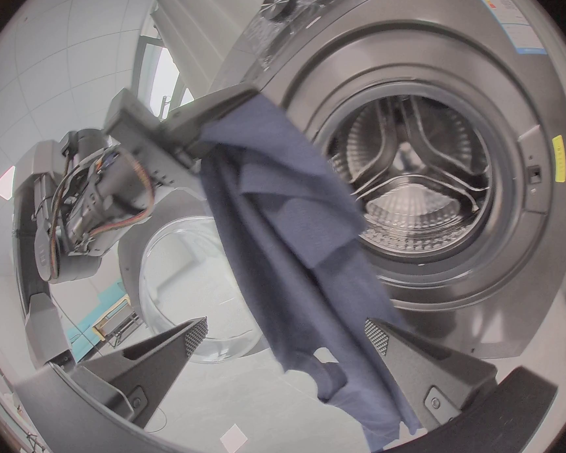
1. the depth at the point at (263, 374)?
~524 millimetres
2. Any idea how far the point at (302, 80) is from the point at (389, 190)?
~416 millimetres
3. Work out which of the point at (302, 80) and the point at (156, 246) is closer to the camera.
the point at (302, 80)
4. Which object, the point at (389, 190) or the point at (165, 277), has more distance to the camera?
the point at (389, 190)
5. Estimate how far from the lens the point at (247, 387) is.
~490 millimetres
